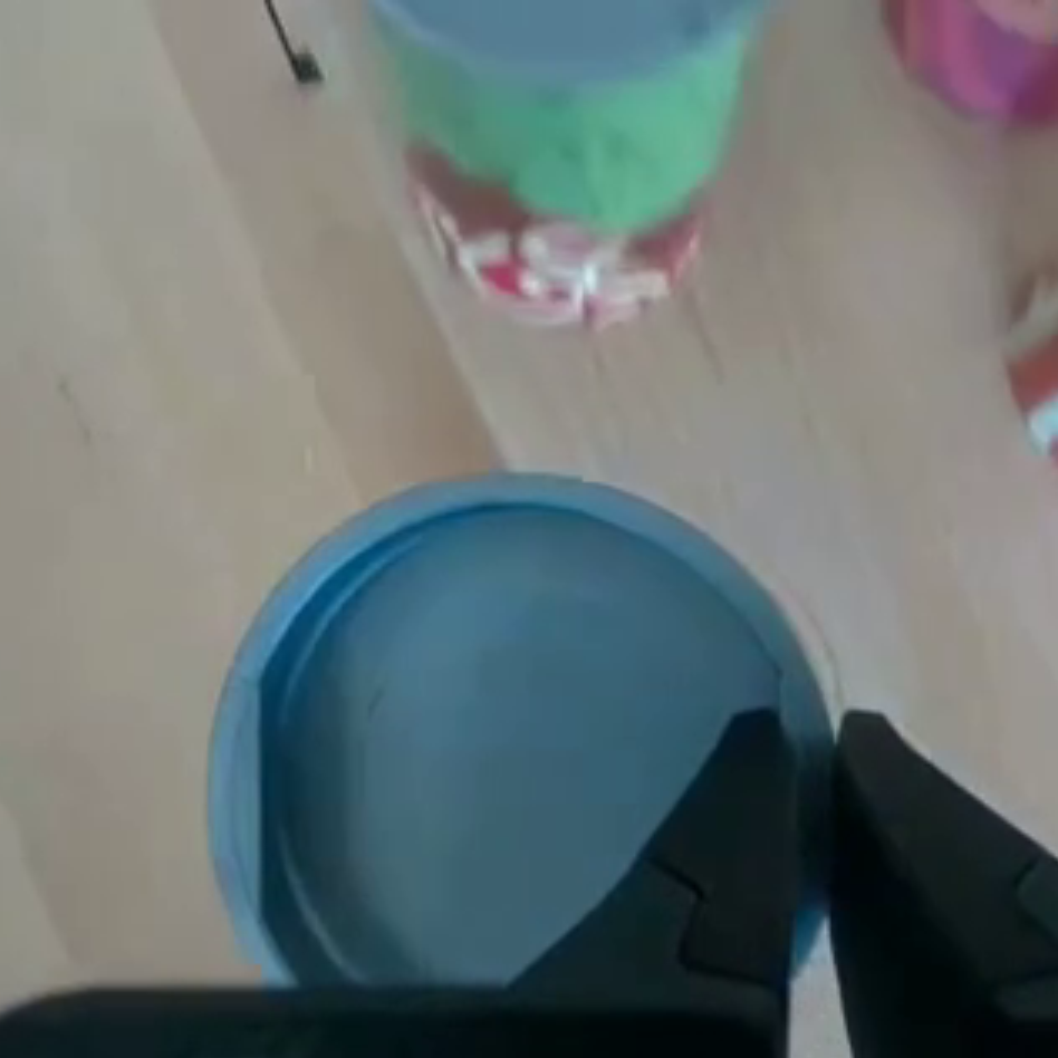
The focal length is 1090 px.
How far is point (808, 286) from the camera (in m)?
0.234
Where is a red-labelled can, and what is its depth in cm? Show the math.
Location: (567, 279)
Edges: (423, 223), (678, 278)
Size in the image = √((678 − 423)² + (278 − 223)²) = 261 px
Real size ≈ 5.2 cm
Depth = focal length × real size ÷ size in the image = 1090 × 5.2 ÷ 261 = 21.7 cm
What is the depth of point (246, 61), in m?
0.384
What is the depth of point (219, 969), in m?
0.337
